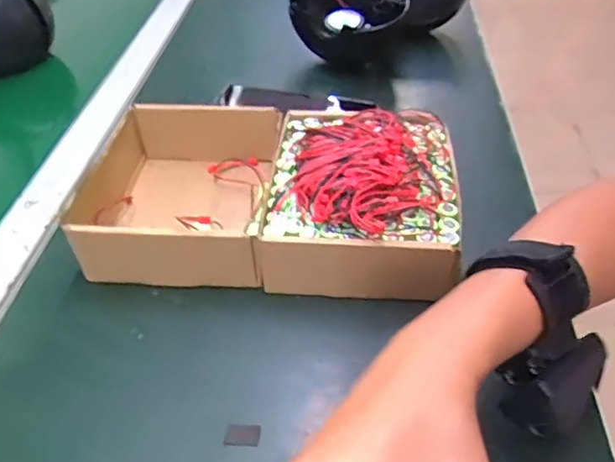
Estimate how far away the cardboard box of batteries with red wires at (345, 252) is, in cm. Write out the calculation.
Edges: (253, 246), (460, 246)
Actual size ~ 16.1 cm
Size in the image = 460 - 253 = 207 px
Focal length ~ 570 px
Depth = focal length * actual size / size in the image = 570 * 16.1 / 207 = 44.3 cm
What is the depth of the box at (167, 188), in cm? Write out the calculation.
Edges: (86, 279), (278, 111)
Actual size ~ 20.3 cm
Size in the image = sqrt((278 - 86)**2 + (279 - 111)**2) = 255 px
Depth = focal length * actual size / size in the image = 570 * 20.3 / 255 = 45.4 cm
